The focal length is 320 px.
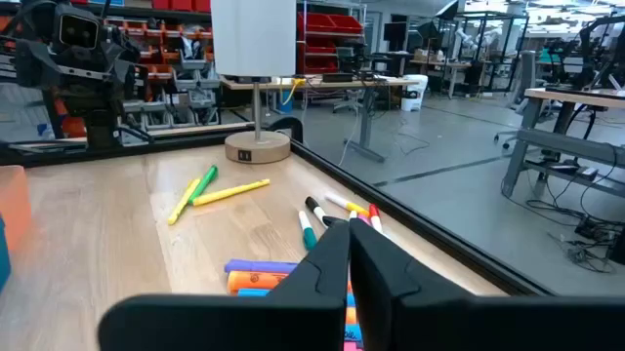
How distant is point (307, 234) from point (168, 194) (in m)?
0.247

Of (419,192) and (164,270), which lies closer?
(164,270)

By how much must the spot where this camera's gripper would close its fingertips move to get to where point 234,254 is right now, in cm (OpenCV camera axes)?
(-10.2, 7.1, 25.1)

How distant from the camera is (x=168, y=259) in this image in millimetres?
348

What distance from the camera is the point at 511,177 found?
7.967 feet

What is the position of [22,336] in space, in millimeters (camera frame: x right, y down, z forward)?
(-236, 130, 253)

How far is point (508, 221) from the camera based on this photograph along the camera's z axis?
2.076m

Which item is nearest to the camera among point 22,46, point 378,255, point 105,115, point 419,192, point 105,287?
point 378,255

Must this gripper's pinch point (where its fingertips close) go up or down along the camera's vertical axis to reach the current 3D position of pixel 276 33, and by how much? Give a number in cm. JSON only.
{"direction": "up", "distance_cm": 26.8}

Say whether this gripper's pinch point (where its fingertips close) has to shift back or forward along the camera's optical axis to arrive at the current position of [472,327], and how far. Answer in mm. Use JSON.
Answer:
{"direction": "back", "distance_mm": 73}

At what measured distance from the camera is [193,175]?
566 millimetres

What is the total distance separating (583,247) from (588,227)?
177 mm

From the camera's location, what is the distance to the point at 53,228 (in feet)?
1.293

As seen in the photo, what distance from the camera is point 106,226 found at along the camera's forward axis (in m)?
0.403

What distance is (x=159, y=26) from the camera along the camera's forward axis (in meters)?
1.963

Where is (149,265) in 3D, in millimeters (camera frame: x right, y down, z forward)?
(-178, 96, 337)

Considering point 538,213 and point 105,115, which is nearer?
point 105,115

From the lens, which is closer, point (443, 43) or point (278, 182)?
point (278, 182)

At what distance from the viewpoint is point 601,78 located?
213.0 cm

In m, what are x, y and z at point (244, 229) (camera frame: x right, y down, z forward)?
(-0.091, 0.069, 0.409)

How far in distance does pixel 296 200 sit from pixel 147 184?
0.252 m

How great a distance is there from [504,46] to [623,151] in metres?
3.853

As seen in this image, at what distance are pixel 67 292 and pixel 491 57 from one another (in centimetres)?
615.2

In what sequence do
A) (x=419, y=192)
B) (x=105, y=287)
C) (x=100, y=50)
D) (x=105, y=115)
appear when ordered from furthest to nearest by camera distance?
(x=419, y=192), (x=105, y=115), (x=100, y=50), (x=105, y=287)

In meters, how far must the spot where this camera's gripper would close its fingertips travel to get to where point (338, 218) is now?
0.327

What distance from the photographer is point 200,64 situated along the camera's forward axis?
2077mm

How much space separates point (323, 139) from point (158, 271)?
10.145ft
